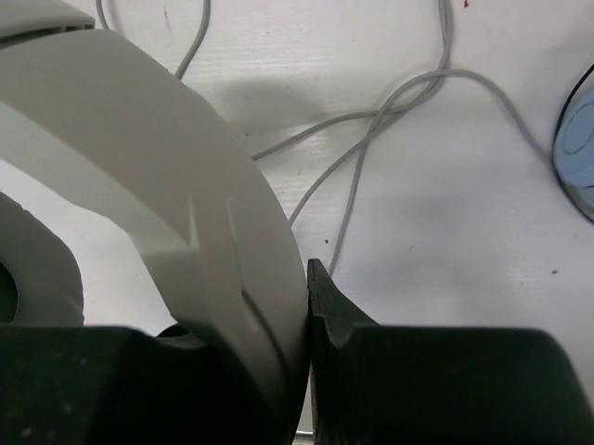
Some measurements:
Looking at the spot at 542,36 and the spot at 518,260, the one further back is the spot at 518,260.
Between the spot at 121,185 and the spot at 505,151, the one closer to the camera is the spot at 121,185.
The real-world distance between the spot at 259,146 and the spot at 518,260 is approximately 0.225 metres.
